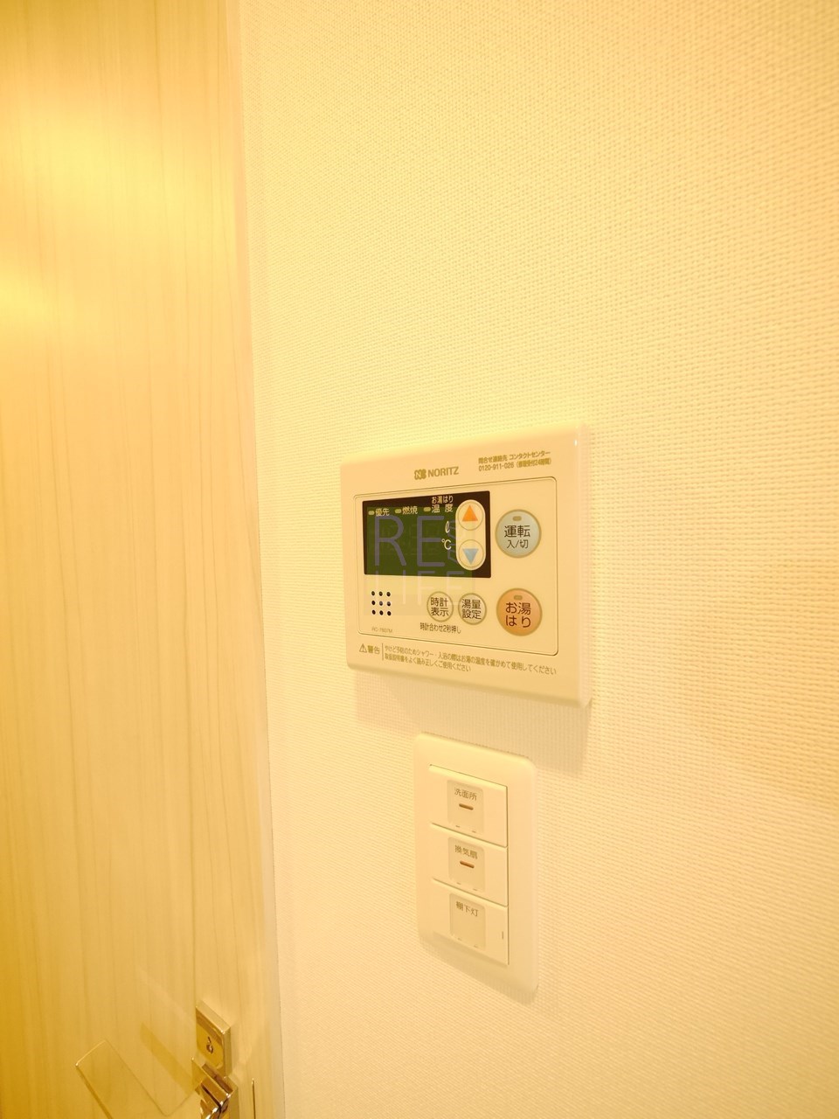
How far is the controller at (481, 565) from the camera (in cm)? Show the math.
Edge pixels: (560, 426), (560, 702)
True size ≈ 14.0 cm
Apparent size = 702 - 426 = 276 px
Focal length ≈ 450 px
Distance = focal length * true size / apparent size = 450 * 14.0 / 276 = 22.8 cm
